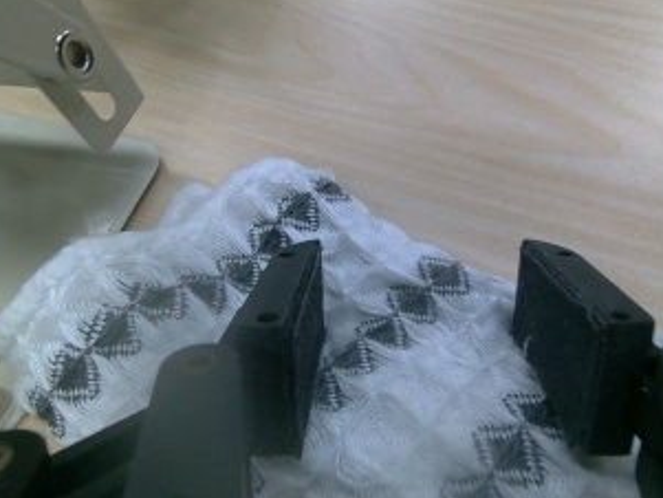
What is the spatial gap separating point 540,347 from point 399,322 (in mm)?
27

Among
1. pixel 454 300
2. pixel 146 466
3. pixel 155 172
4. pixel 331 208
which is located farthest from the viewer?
pixel 155 172

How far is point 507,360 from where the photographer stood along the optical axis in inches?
3.53

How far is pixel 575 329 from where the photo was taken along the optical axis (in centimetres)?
7.2

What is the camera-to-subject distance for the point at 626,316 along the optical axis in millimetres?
68

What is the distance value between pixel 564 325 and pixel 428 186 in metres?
0.07

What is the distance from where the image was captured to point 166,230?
12.4 centimetres

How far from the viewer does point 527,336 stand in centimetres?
8.8

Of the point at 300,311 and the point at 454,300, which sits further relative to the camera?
the point at 454,300

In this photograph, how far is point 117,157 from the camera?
0.519ft

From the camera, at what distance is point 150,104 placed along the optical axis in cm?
16.8

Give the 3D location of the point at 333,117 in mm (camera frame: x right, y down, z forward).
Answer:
(1, -42, 154)

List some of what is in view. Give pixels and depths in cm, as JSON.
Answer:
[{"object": "cloth", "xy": [397, 289], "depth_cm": 10.3}]

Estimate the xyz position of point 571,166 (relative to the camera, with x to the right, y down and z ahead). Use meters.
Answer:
(0.070, -0.024, 0.133)

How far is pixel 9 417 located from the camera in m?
0.10

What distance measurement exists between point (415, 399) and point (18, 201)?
136 millimetres

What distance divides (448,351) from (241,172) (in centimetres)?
7.6

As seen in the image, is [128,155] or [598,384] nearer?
[598,384]
